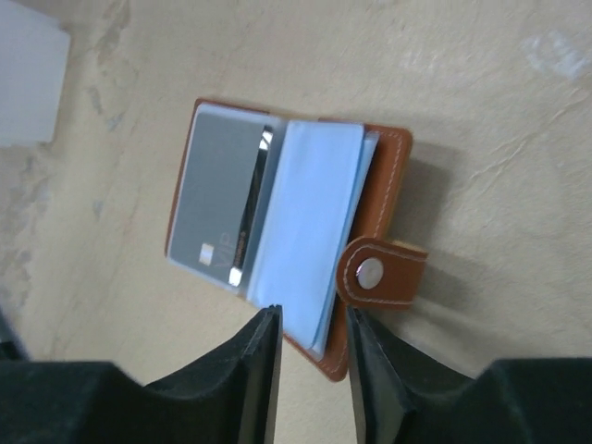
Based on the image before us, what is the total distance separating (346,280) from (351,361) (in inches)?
1.19

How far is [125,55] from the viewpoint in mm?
323

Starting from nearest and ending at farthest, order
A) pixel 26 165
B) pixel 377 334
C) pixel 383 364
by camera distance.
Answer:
pixel 383 364, pixel 377 334, pixel 26 165

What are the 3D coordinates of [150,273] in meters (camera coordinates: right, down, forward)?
(-0.102, 0.036, 0.287)

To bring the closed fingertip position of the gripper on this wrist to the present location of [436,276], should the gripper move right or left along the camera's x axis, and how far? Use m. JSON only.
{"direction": "right", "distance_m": 0.050}

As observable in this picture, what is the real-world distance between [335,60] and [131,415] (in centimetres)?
19.3

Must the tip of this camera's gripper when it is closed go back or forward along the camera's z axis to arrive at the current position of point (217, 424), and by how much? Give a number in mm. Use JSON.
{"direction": "back", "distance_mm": 97}

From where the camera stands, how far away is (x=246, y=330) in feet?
0.344

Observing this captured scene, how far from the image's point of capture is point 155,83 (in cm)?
29.4

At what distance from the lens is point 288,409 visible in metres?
0.206

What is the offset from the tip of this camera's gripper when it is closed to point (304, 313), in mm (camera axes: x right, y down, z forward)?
(-3, 10, 22)

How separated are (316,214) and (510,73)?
0.306 feet

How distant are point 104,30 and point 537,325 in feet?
1.244

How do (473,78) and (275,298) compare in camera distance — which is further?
(275,298)

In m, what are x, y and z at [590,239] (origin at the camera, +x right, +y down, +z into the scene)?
(0.100, 0.006, 0.129)

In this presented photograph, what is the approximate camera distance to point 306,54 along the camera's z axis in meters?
0.210

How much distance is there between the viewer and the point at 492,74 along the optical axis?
15.2cm

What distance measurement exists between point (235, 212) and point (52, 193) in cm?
26.8

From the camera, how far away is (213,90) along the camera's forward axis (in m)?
0.255

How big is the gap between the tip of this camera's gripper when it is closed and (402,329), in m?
0.048

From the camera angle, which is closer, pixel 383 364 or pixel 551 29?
pixel 383 364

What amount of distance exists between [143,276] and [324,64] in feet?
0.628

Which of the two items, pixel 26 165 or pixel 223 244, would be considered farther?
pixel 26 165

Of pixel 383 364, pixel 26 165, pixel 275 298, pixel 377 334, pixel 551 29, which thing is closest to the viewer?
pixel 383 364

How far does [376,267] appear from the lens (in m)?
0.136

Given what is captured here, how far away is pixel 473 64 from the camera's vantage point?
15.7 centimetres

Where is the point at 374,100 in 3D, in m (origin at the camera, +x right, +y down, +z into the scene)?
(0.036, -0.056, 0.184)
